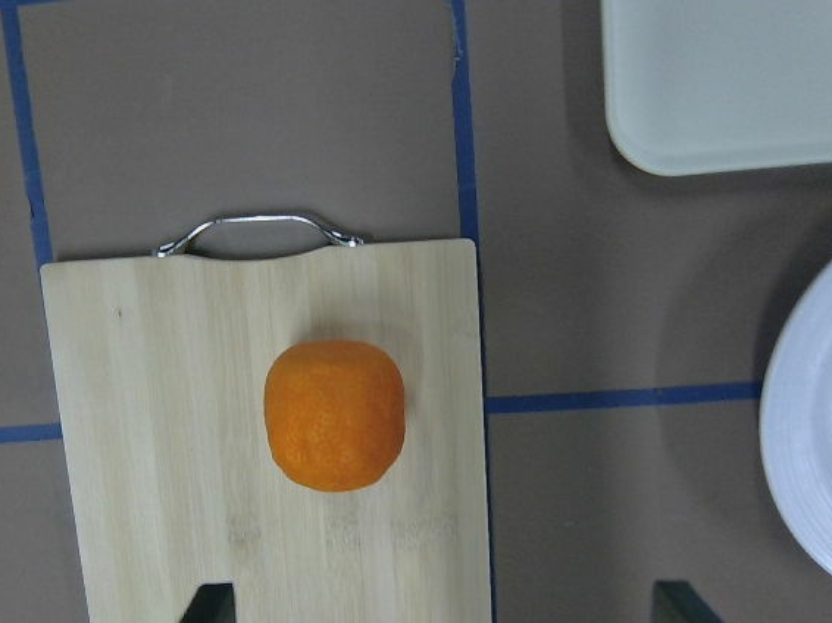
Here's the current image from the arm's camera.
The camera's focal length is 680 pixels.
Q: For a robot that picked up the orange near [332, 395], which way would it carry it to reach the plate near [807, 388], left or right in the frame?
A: Right.
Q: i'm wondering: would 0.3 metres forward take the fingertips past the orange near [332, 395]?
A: Yes.
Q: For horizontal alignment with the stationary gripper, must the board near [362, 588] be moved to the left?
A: No.
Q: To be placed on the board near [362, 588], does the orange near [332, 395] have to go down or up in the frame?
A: Down.
